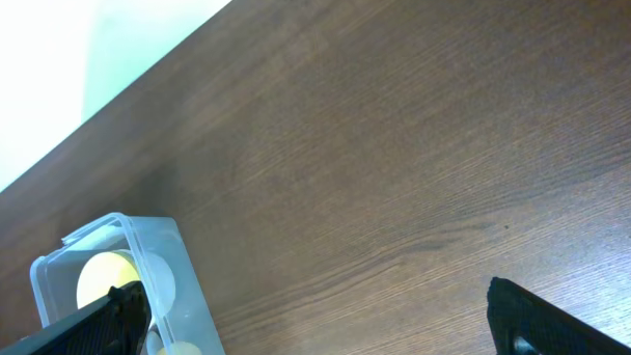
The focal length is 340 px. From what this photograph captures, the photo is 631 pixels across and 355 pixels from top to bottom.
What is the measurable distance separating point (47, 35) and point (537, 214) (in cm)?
59.1

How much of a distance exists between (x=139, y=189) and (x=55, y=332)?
19.64 inches

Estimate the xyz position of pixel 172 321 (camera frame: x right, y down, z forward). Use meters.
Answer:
(-0.170, 0.171, 0.397)

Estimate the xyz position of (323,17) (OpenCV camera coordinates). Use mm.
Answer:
(10, -204, 427)

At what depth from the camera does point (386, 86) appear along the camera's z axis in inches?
15.56

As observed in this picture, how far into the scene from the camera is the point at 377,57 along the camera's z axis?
15.78 inches

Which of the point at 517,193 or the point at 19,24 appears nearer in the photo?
the point at 517,193

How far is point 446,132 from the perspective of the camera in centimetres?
37.1

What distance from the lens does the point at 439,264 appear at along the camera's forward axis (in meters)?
0.366

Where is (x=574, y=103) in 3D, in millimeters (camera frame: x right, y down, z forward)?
(256, -73, 333)

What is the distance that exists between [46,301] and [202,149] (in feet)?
0.943

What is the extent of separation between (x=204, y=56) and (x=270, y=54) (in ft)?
0.351

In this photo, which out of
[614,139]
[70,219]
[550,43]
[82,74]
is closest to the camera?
[614,139]

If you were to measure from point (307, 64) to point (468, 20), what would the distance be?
19.1cm

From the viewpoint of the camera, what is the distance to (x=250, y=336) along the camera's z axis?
43.8 cm

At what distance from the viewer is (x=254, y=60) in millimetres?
457

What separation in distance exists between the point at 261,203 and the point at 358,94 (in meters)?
0.186

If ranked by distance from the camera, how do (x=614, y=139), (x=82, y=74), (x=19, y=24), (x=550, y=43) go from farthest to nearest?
(x=82, y=74) → (x=19, y=24) → (x=550, y=43) → (x=614, y=139)

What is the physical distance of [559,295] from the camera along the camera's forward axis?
32.8 centimetres

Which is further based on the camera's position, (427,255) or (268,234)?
(268,234)

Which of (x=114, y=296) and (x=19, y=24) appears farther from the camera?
(x=19, y=24)

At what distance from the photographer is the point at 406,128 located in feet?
1.265

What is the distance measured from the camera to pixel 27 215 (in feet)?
1.979
